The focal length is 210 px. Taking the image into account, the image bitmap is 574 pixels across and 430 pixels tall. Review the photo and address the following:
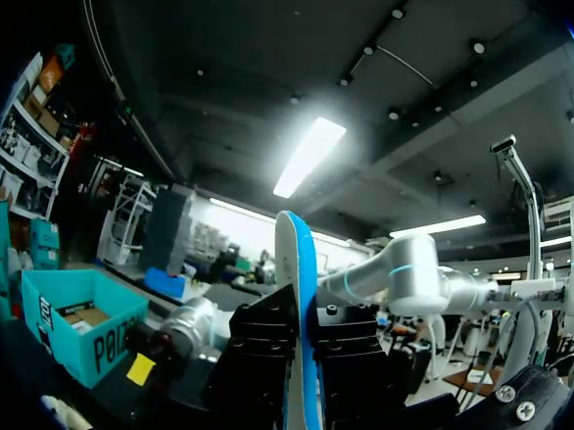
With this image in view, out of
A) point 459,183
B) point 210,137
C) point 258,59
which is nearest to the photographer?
point 258,59

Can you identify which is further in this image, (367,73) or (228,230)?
(228,230)

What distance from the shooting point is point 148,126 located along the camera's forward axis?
9.228 ft

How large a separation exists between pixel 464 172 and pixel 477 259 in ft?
13.718

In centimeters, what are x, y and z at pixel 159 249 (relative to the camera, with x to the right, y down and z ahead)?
(-129.3, 34.2, 178.1)

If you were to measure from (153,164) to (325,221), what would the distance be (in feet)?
13.633

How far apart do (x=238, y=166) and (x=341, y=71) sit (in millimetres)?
2550

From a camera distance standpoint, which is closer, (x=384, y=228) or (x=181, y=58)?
(x=181, y=58)

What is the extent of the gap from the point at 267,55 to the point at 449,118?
168.3 centimetres

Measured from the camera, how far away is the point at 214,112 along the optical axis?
95.34 inches

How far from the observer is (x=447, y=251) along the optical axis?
4.452 m

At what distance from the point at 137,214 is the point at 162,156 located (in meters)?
1.267

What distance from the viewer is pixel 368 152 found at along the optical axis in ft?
7.717

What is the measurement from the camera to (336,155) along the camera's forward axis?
2608 millimetres

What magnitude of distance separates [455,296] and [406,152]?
1.837m

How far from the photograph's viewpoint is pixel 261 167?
3402 mm

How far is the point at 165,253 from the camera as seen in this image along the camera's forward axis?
5.839 feet

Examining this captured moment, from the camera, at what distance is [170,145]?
10.595 ft

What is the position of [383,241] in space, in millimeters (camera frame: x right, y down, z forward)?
(2238, 624, 4434)

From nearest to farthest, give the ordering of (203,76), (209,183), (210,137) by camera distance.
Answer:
(203,76)
(210,137)
(209,183)

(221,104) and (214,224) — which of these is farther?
(214,224)

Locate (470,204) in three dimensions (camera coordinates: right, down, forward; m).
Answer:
(2.943, -0.170, 2.359)

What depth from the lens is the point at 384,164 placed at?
211.6 cm
